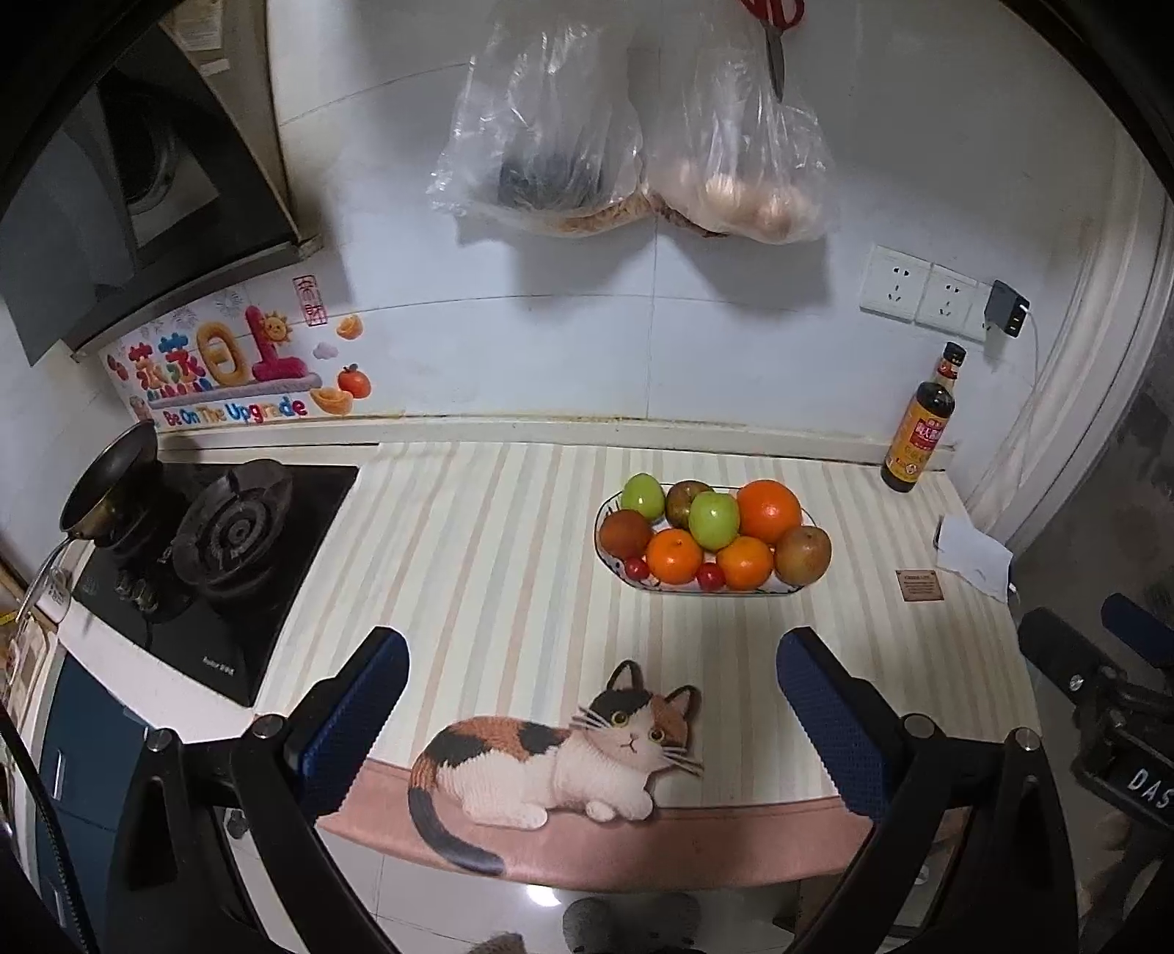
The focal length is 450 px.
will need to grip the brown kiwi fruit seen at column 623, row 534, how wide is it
A gripper closing on the brown kiwi fruit seen at column 623, row 534 needs an opening of about 5.3 centimeters.

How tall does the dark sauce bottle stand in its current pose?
As it sits, the dark sauce bottle is 23.4 centimeters tall.

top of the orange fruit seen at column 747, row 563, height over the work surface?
Measured up from the work surface, the highest point of the orange fruit seen at column 747, row 563 is at 6.0 centimeters.

